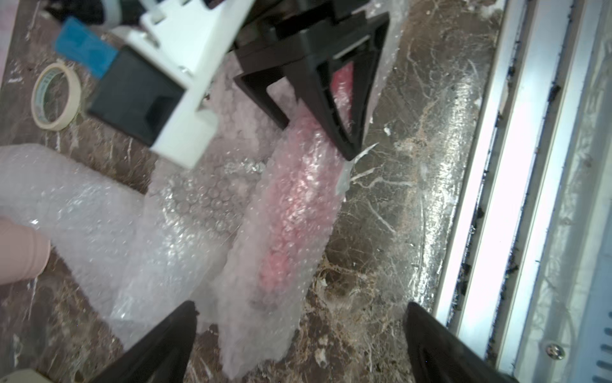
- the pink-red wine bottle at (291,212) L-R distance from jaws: Left by 0.5 cm
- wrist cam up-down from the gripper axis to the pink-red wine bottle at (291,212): Up by 0.9 cm
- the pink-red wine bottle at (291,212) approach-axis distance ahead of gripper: 6.4 cm
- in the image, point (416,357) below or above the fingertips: Below
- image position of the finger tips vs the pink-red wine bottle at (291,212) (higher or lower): Lower
